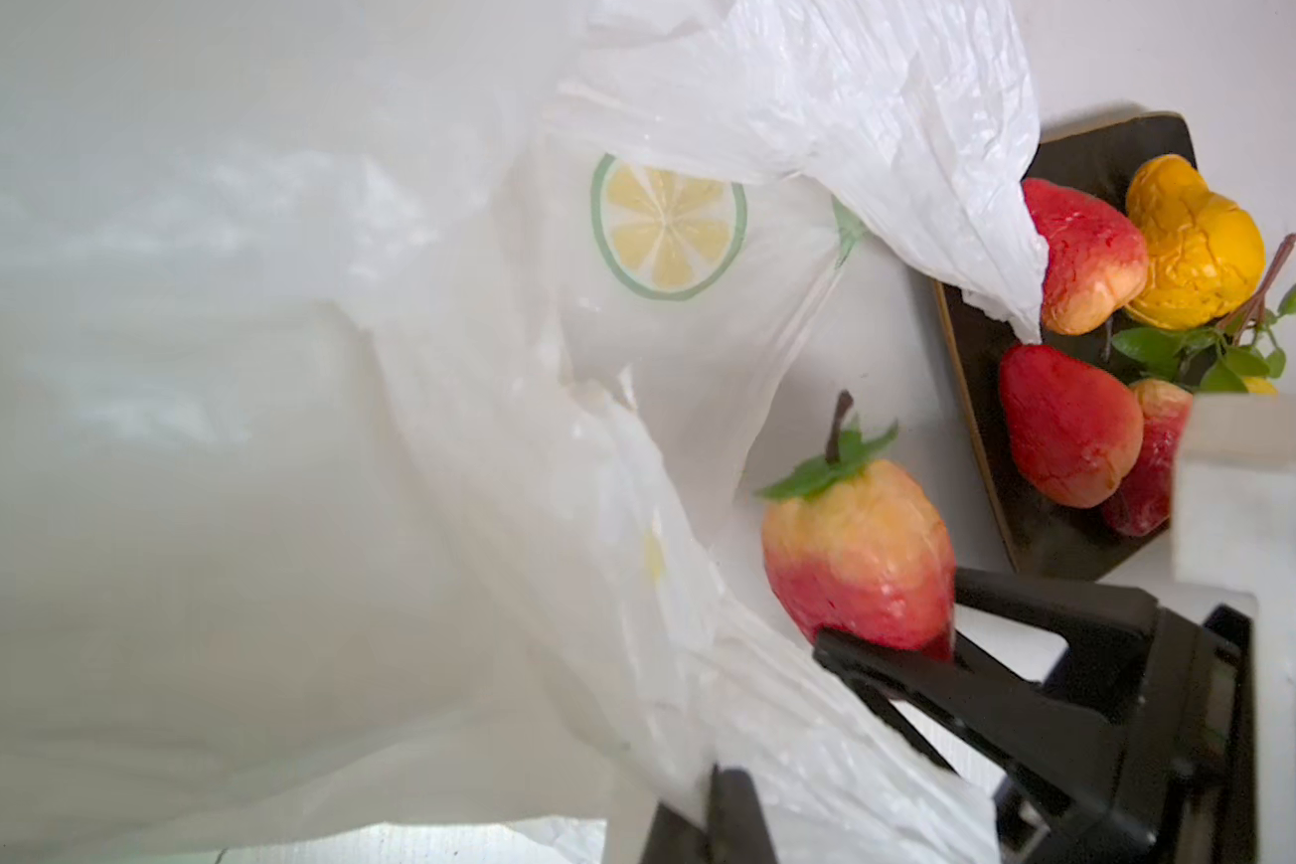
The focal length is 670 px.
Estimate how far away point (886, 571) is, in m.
0.198
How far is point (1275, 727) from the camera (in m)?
0.144
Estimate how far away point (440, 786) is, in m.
0.226
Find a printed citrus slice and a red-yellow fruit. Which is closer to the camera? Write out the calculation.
Printed citrus slice: at (672, 223), depth: about 26.5 cm
Red-yellow fruit: at (1076, 422), depth: about 31.4 cm
Compare the depths: 26.5 < 31.4
Closer: printed citrus slice
